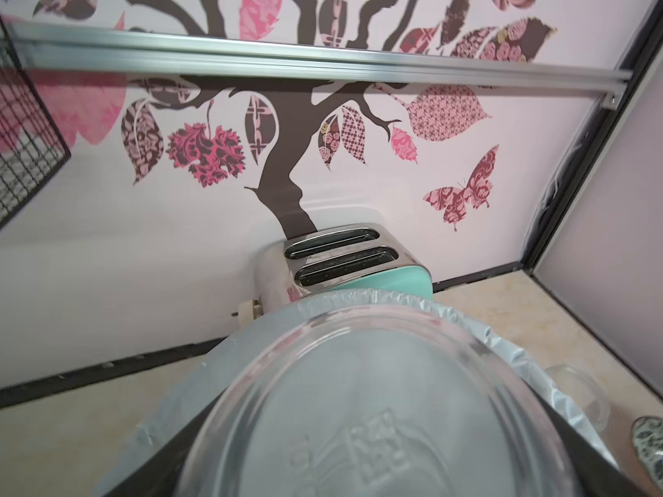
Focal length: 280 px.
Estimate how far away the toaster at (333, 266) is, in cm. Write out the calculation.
Physical size ≈ 23.9 cm
Endpoints: (254, 273), (415, 259)
Size in the image = √((415 − 254)² + (273 − 259)²) = 162 px
Depth = focal length × physical size ÷ size in the image = 280 × 23.9 ÷ 162 = 41.3 cm
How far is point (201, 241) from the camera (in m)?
0.41
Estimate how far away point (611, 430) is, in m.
0.44
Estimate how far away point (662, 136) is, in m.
0.51
